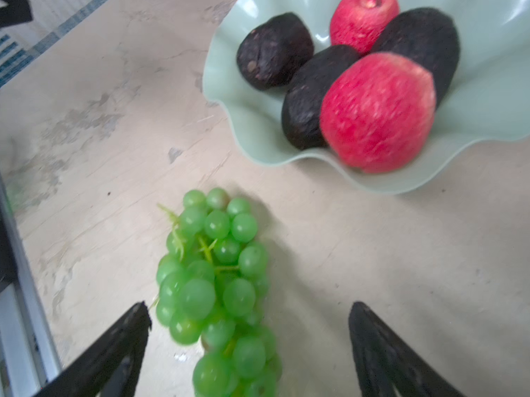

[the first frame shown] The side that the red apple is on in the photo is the right.
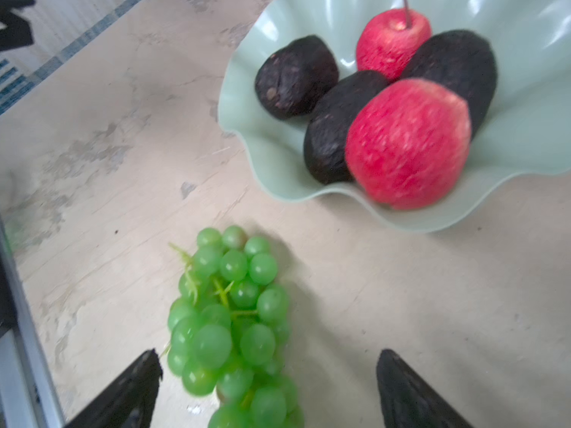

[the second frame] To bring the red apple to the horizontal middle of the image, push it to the left.
